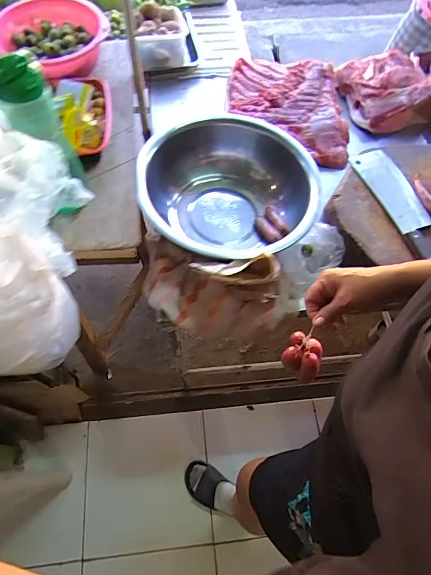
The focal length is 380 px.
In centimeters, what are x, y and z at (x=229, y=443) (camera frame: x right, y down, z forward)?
(4.5, 51.4, 123.7)

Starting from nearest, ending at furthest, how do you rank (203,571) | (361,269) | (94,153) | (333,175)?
1. (361,269)
2. (94,153)
3. (333,175)
4. (203,571)

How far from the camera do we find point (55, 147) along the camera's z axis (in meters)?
0.563

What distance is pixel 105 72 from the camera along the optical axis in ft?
2.731

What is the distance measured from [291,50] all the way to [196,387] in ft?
6.954

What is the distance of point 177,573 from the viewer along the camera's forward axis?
3.599ft

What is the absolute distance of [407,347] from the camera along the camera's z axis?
281 millimetres

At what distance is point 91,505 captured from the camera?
3.744 feet

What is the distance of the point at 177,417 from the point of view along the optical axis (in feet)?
4.133

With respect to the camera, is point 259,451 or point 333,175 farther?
point 259,451

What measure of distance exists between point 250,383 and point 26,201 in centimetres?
103.6

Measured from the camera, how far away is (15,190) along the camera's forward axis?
53.5cm

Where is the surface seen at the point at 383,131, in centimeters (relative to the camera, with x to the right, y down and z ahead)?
(45.3, -42.0, 101.4)

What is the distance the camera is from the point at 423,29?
1.295 metres

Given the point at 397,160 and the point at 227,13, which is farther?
the point at 227,13

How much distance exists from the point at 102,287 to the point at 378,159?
1113 mm

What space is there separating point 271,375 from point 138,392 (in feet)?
1.570

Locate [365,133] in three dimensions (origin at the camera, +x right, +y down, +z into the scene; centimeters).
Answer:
(40.5, -41.5, 101.8)

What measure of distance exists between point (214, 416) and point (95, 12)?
118.2cm

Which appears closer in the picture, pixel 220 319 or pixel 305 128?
pixel 220 319

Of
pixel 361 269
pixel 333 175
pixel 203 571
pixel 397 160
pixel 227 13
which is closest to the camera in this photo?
pixel 361 269

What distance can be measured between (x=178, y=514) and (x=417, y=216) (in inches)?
42.07

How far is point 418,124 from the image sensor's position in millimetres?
1026
